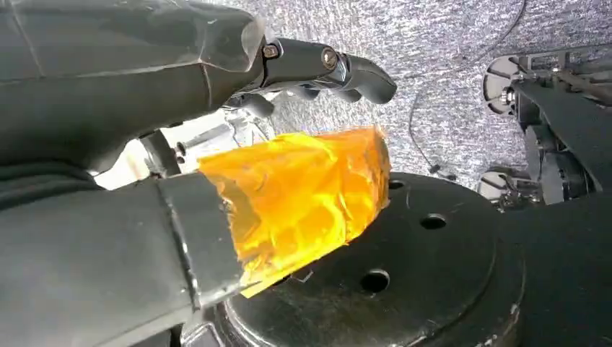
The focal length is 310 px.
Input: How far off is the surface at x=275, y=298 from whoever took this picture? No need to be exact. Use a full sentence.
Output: The camera is separated from the surface at x=275, y=298 by 99 millimeters.
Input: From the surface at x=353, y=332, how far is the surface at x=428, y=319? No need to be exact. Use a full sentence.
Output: The actual distance between the surface at x=353, y=332 and the surface at x=428, y=319 is close to 20 millimeters.
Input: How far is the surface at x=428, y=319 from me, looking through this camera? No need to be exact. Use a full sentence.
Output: The camera is separated from the surface at x=428, y=319 by 82 millimeters.
